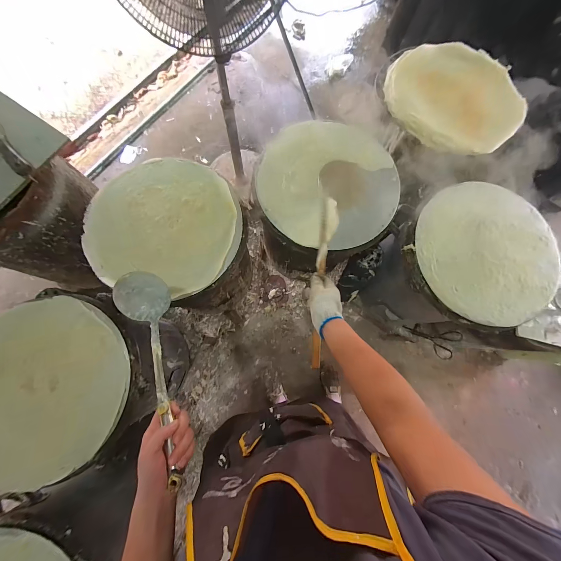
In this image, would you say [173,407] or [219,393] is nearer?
[173,407]

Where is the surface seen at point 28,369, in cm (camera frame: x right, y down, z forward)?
(-55.6, 19.8, 56.1)

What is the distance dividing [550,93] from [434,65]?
1.468 ft

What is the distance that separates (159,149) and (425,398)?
2.24 m

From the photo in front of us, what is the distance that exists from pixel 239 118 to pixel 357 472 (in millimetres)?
2100

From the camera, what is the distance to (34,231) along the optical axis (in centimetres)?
64.9

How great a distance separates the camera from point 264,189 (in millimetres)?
688

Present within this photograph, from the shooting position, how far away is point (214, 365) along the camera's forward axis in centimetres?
135.4

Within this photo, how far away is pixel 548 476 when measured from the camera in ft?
4.50

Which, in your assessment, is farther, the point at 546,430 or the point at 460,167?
the point at 546,430

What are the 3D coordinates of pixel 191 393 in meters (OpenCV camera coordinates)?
(-0.457, 0.583, 1.307)

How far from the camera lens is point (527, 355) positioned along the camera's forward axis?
1298mm

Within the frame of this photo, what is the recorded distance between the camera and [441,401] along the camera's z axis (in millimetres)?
1386

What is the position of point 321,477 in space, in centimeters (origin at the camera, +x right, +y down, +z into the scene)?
(4.1, 19.2, 24.9)

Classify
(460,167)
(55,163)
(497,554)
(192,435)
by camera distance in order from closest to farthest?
1. (497,554)
2. (192,435)
3. (460,167)
4. (55,163)

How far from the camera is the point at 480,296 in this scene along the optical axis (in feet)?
2.14

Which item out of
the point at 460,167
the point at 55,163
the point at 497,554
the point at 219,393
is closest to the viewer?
the point at 497,554

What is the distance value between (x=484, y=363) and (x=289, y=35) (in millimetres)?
2750

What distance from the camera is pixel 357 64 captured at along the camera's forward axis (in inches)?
75.62

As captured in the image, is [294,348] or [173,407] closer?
[173,407]

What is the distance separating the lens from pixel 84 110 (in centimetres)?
200.1

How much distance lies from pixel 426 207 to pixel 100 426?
3.336 feet

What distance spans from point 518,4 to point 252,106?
1458 millimetres
